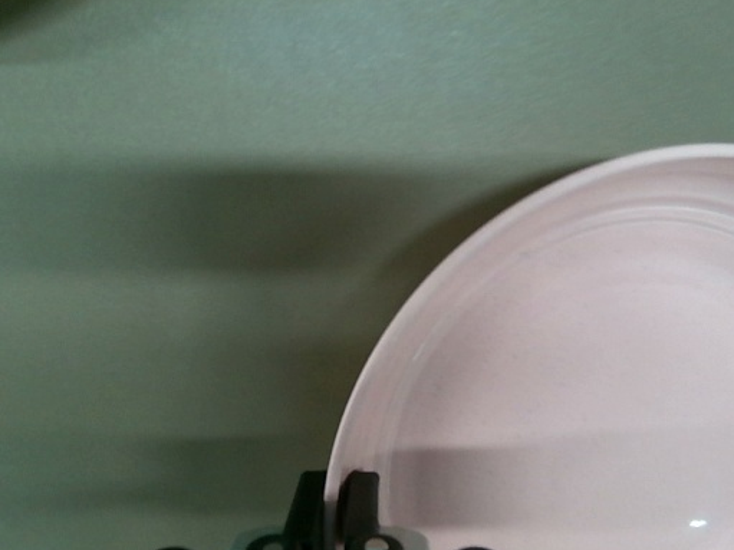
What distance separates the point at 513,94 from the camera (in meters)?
0.148

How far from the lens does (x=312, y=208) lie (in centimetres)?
15.3

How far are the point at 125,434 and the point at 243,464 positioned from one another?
36 millimetres

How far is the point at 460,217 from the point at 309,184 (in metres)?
0.043

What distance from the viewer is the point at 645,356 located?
0.534 ft

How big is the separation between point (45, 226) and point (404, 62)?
0.105 meters

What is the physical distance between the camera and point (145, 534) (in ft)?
0.573

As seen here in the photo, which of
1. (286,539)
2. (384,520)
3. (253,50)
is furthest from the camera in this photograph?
(384,520)

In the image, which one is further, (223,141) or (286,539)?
(223,141)

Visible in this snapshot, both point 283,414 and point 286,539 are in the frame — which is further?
point 283,414

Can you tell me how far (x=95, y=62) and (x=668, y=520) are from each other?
0.704 feet

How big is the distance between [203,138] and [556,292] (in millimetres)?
105

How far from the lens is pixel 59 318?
0.156m

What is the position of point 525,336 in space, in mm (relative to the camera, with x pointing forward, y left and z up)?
(159, -45, -18)

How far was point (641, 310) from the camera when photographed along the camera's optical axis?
159mm

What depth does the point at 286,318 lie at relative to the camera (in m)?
0.160

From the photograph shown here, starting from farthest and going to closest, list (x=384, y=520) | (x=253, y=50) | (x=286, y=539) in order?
1. (x=384, y=520)
2. (x=253, y=50)
3. (x=286, y=539)

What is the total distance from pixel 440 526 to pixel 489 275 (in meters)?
0.080

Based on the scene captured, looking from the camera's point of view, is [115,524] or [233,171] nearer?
[233,171]

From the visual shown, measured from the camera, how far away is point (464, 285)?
15.1 centimetres

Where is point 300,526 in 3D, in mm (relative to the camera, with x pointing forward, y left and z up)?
(127, 15, -59)

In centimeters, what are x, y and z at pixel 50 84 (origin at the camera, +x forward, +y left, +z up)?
(14.1, 7.9, 4.8)

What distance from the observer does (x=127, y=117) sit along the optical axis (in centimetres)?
14.4
